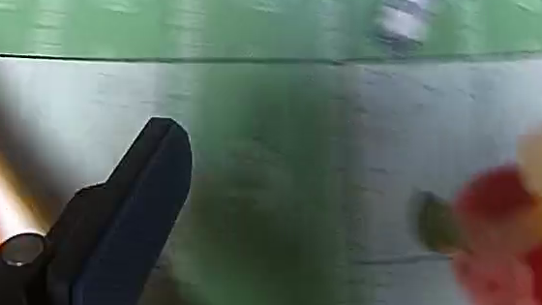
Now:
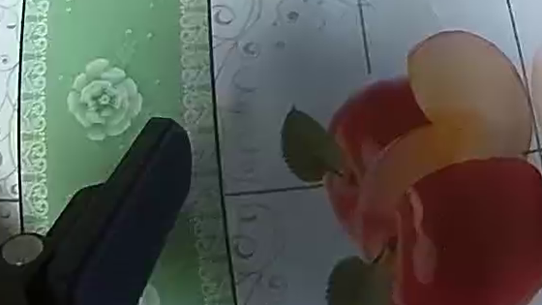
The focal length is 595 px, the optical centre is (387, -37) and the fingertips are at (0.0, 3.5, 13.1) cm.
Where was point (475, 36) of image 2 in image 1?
out of view
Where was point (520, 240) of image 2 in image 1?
out of view
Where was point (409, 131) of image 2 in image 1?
[518, 209]
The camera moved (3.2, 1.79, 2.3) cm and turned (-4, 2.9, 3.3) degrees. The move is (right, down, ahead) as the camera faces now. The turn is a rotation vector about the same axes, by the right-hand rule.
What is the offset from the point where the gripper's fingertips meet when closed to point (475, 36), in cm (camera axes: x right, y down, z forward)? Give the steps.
In image 1: out of view, so can't triangulate
Depth by eye ~ 18.3 cm
Right of the camera = (x - centre x) * depth / focal length = (475 - 387) * 18.3 / 595 = 2.7 cm
Down from the camera = (y - centre y) * depth / focal length = (36 - (-37)) * 18.3 / 595 = 2.2 cm
Offset = (right, down, depth) - fingertips = (2.7, 2.2, 18.3) - (0.0, 3.5, 13.1) = (2.7, -1.3, 5.2) cm
Would closing now pinch that exact spot? no
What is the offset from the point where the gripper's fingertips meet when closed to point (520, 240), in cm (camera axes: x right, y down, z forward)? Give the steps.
In image 1: out of view, so can't triangulate
Depth by eye ~ 15.7 cm
Right of the camera ~ 3.9 cm
Down from the camera ~ 8.1 cm
Offset = (right, down, depth) - fingertips = (3.9, 8.1, 15.7) - (0.0, 3.5, 13.1) = (3.9, 4.6, 2.6) cm
Would closing now pinch that exact spot? no
